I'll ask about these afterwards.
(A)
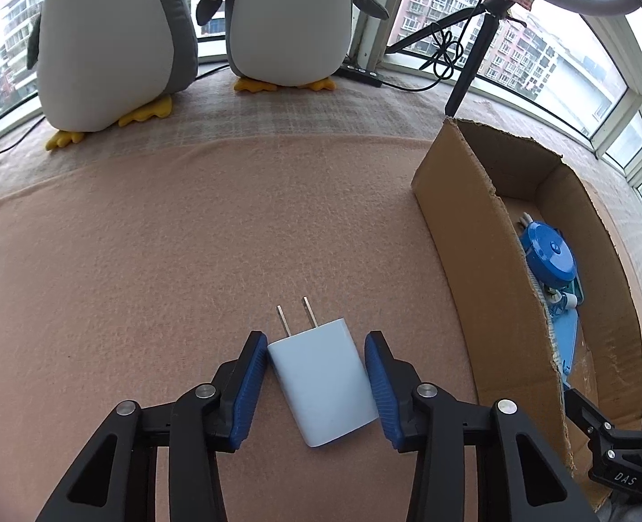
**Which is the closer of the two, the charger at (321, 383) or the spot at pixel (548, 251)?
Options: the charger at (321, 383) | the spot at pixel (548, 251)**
the charger at (321, 383)

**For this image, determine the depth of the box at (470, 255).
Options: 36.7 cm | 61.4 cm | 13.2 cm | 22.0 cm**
13.2 cm

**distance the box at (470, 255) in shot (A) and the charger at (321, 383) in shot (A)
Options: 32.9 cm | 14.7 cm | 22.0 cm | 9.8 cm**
9.8 cm

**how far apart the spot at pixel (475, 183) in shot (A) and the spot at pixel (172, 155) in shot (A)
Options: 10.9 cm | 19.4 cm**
19.4 cm

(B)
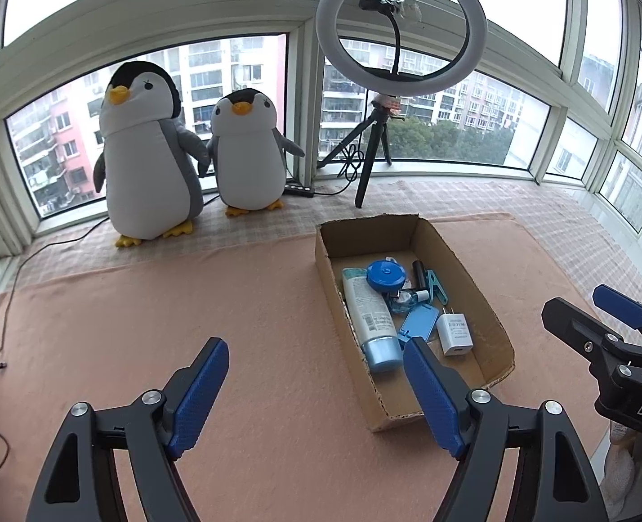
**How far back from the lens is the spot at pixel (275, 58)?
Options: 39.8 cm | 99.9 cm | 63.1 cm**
39.8 cm

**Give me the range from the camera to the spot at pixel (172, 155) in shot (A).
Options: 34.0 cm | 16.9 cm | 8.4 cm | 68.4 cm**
16.9 cm

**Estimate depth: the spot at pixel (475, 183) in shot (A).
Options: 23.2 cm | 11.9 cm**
11.9 cm

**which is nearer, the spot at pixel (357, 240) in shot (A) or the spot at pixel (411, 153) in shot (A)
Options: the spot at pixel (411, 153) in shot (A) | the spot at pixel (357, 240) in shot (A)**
the spot at pixel (357, 240) in shot (A)

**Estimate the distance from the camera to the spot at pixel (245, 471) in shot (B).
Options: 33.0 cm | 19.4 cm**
19.4 cm

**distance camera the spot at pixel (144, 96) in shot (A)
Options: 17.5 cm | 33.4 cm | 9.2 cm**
17.5 cm

